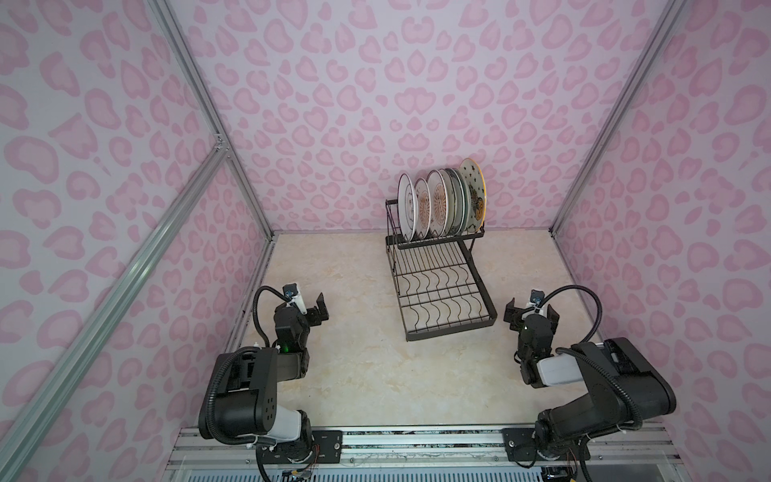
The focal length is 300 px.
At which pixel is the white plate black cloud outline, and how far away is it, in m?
(404, 211), 0.947 m
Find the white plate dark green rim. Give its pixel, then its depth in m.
(459, 222), 0.840 m
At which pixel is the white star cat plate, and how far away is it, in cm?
(478, 205), 86.8 cm
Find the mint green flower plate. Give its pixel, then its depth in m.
(460, 223), 0.841 m
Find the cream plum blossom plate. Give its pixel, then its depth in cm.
(449, 225), 83.7 cm
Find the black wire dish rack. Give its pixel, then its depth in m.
(442, 288), 1.030 m
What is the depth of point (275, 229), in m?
1.268
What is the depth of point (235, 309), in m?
1.042
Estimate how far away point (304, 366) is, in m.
0.707
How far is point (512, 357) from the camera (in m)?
0.901
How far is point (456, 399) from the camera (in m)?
0.825
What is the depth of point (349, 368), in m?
0.884
